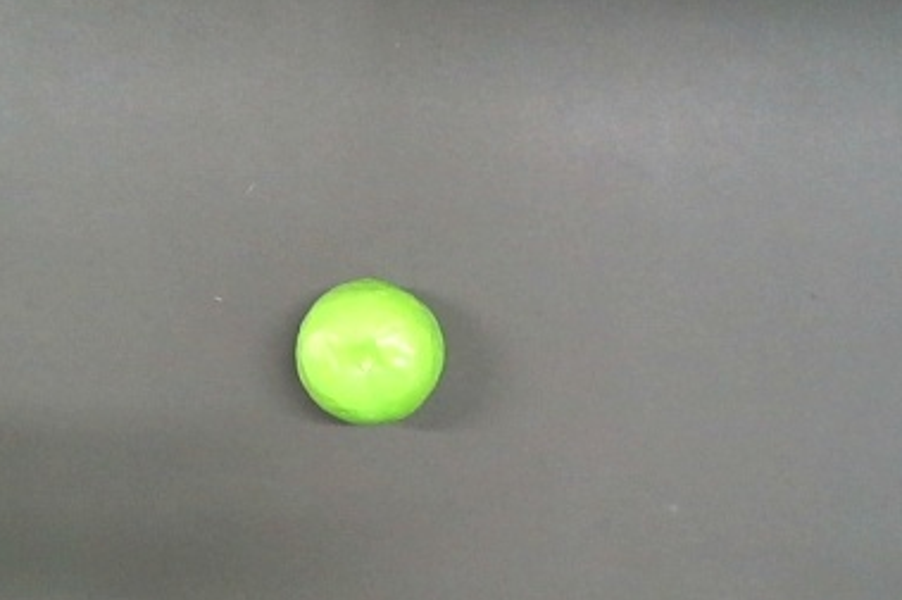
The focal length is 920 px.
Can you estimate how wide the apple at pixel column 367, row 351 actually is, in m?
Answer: ~0.077 m
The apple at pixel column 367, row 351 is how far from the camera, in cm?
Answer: ~46.0 cm
